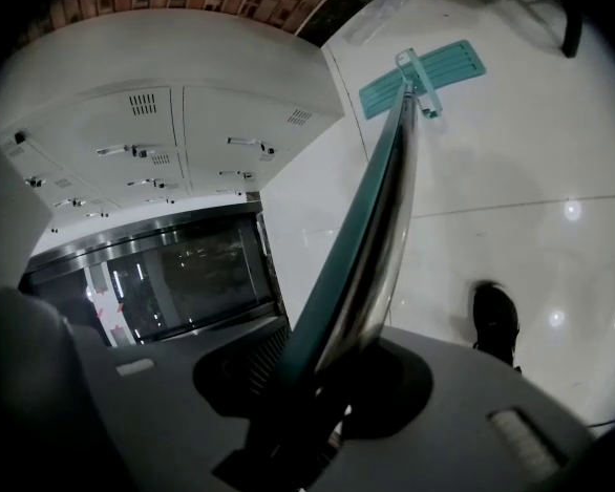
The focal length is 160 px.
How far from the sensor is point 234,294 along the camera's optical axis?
1.208 metres

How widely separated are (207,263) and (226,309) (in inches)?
15.85

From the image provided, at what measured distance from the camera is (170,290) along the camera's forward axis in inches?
37.33

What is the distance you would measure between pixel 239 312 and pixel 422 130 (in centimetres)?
150.1

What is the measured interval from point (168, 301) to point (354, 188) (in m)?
1.415

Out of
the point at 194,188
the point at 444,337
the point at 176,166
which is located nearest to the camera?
the point at 444,337

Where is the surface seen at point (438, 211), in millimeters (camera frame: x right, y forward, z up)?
(297, 294, 78)

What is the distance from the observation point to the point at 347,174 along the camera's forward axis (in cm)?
47.8

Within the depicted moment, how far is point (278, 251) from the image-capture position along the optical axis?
41.94 inches

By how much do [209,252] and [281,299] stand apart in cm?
69.1

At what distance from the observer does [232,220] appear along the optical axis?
119.0cm

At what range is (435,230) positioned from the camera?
0.309m

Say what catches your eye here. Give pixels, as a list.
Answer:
- dark glass-fronted cabinet (184, 276)
- white tiled floor (518, 167)
- metal pole (377, 230)

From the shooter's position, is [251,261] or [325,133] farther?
[251,261]

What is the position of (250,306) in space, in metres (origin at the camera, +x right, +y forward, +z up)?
(-0.493, 1.279, -0.526)

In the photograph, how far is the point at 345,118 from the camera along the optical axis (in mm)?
419

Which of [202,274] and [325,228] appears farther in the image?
[202,274]

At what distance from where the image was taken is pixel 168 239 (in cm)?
93.9
